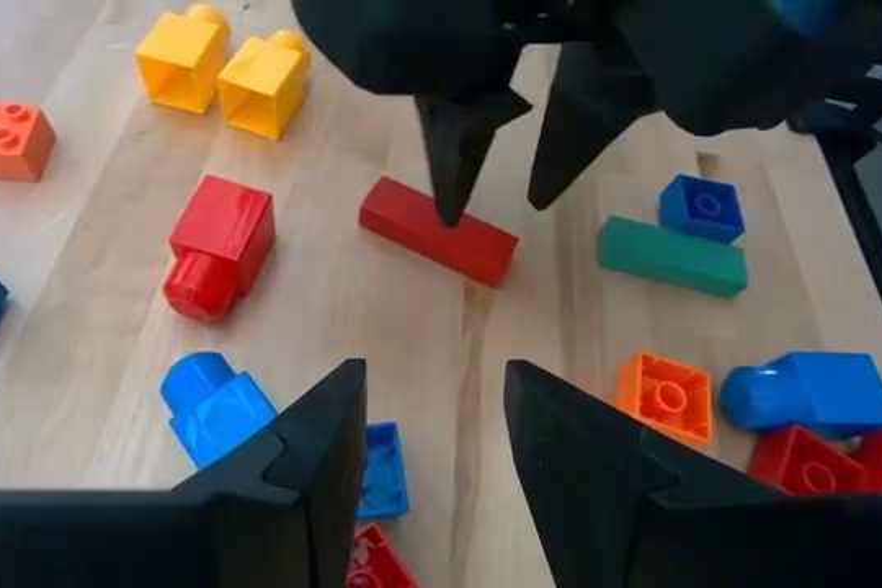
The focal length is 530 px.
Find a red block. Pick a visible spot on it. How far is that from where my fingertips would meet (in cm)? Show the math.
Where the fingertips would meet: at (434, 391), depth ≈ 11.0 cm
Red block: at (472, 247), depth ≈ 25.2 cm
Ahead = object depth - fingertip depth = 25.2 - 11.0 = 14.2 cm
Right of the fingertips ≈ 3.2 cm
Down from the fingertips ≈ -4.3 cm
Straight-line distance = √(ahead² + right² + down²) = √(14.2² + 3.2² + (-4.3)²) = 15.2 cm
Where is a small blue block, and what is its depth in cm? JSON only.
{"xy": [701, 213], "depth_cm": 27.3}
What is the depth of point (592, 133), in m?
0.223
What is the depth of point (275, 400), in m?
0.219
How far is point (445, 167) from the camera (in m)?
0.212
